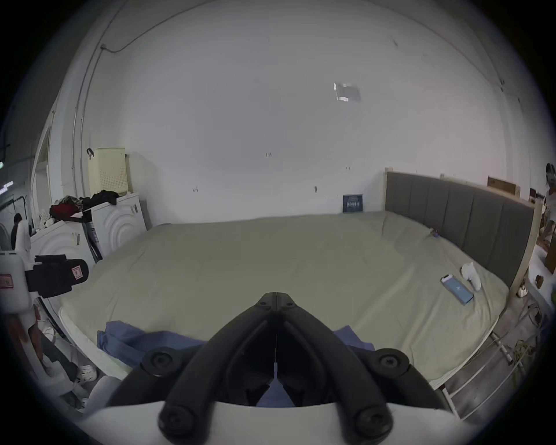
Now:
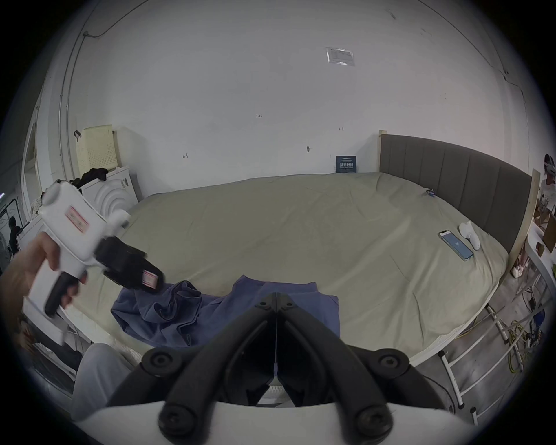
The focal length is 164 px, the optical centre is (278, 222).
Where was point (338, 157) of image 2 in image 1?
[345, 197]
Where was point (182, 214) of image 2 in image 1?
[191, 254]
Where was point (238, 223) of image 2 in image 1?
[247, 271]
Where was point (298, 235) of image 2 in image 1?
[304, 288]
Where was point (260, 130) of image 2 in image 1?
[269, 169]
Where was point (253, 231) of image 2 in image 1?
[261, 281]
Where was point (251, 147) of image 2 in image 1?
[260, 186]
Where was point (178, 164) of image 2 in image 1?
[188, 197]
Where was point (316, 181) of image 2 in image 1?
[323, 223]
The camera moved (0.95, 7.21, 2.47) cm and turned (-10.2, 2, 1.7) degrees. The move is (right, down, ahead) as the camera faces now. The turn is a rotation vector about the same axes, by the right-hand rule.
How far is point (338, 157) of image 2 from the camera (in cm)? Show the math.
In image 1: (345, 197)
Lens distortion: too large to triangulate
Depth ≈ 116.4 cm
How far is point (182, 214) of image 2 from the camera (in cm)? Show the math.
In image 1: (191, 254)
Lens distortion: too large to triangulate
Depth ≈ 67.9 cm
